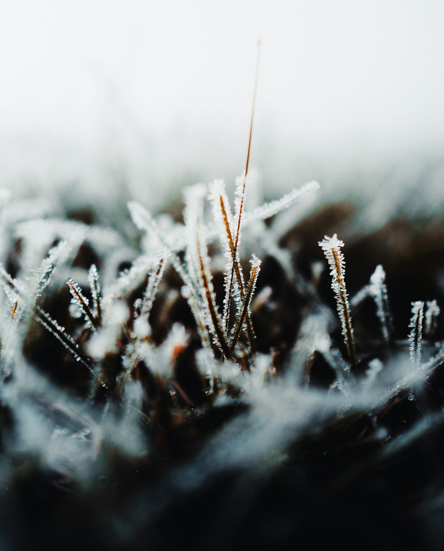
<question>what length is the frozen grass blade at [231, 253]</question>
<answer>around 36mm</answer>
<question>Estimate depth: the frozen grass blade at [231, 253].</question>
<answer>around 93mm</answer>
